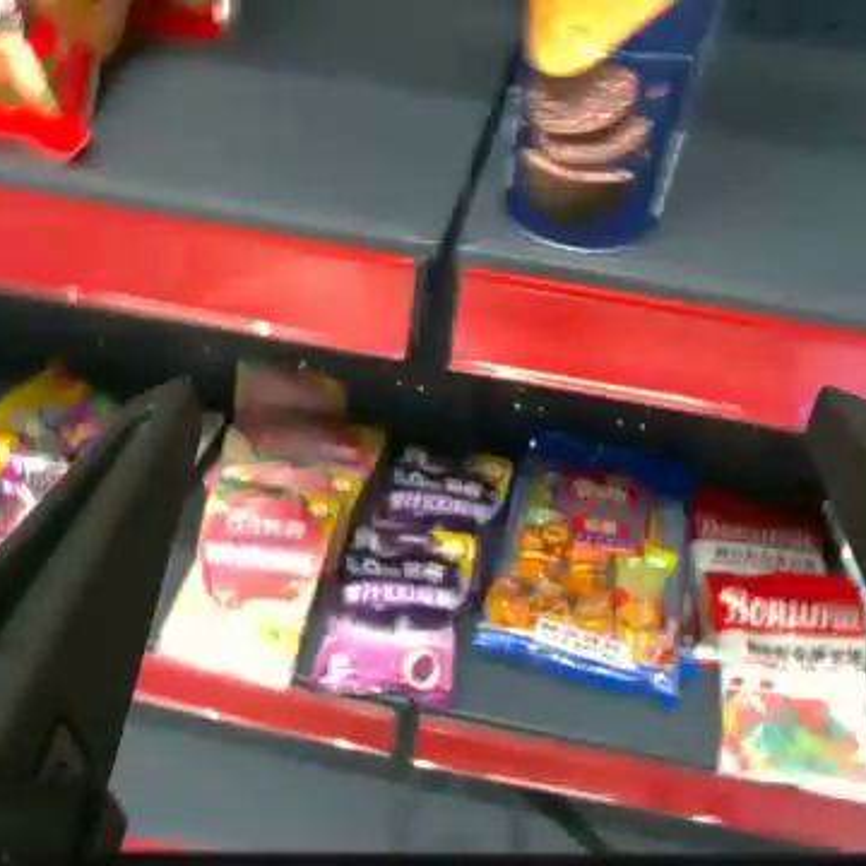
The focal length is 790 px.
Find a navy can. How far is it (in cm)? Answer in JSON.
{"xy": [614, 51], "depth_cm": 25.4}
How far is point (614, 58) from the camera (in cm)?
25.6
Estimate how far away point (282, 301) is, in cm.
31.5
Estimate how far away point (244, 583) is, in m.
0.64
